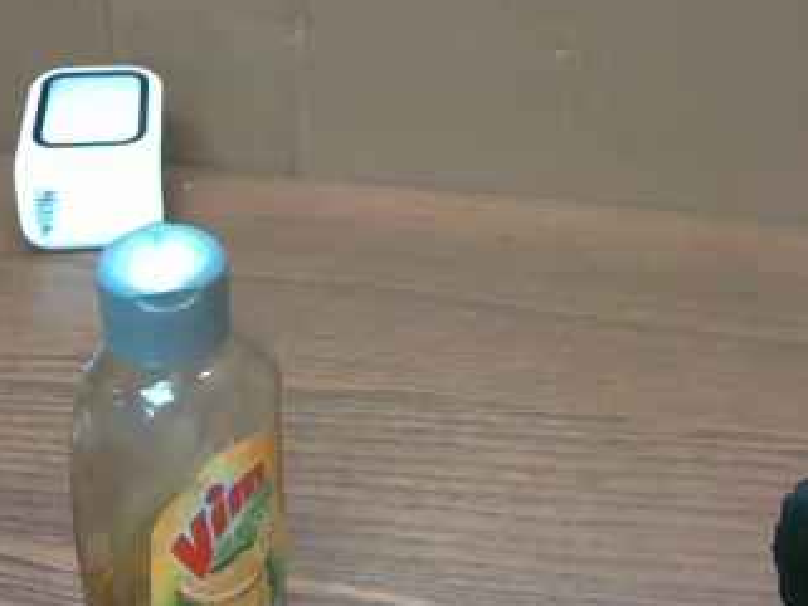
Turning the picture 90 degrees anticlockwise into portrait, which half would hold the bottle seen at 174,436, the top or bottom? bottom
To get the white barcode scanner out of the picture by the shortest sideways route, do I slide it right or left? left
Would the white barcode scanner survive a crop that discards the left half of the image? no
Suppose you list the objects from nearest to farthest relative to the camera. Is the bottle seen at 174,436 listed earlier than the white barcode scanner? yes
If depth keying removed only the more distant of the bottle seen at 174,436 and the white barcode scanner, would the white barcode scanner disappear from the picture? yes
If this photo were cut into a left photo and a right photo, which one, right or left, would the bottle seen at 174,436 mostly be missing from? right
